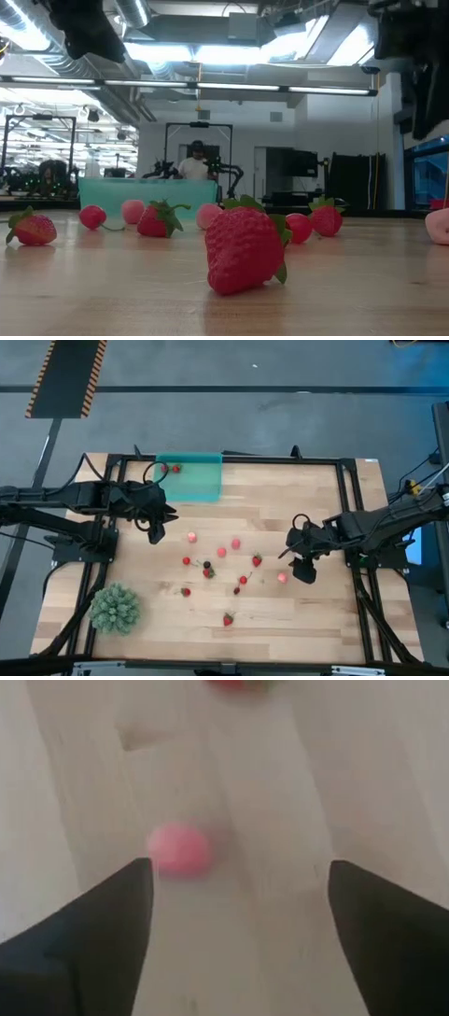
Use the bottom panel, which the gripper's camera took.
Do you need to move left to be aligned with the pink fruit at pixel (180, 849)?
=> yes
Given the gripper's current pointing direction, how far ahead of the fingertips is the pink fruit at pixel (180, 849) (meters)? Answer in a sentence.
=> Projected onto the approach axis, the distance from the fingertips to the pink fruit at pixel (180, 849) comes to 0.081 meters.
